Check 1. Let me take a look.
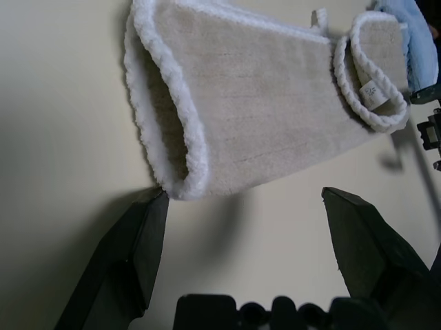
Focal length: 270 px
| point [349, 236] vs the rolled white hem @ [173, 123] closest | Point [349, 236] |
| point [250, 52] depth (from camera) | 17.2 centimeters |
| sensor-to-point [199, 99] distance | 13.8 centimeters |
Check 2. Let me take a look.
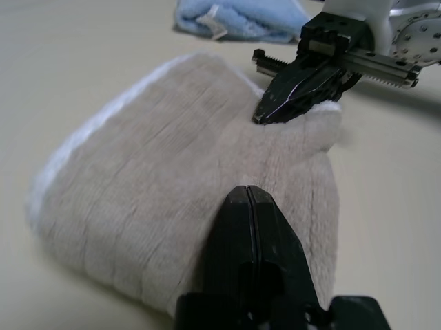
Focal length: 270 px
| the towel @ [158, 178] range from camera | 15.9 centimeters |
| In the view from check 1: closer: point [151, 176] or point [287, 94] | Point [151, 176] |
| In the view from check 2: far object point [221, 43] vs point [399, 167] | Point [221, 43] |
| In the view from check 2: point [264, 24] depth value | 37.5 centimeters |
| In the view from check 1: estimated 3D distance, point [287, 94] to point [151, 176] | 11.6 centimeters |
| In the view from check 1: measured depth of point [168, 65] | 12.2 centimeters |
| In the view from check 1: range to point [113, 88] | 13.2 centimeters |
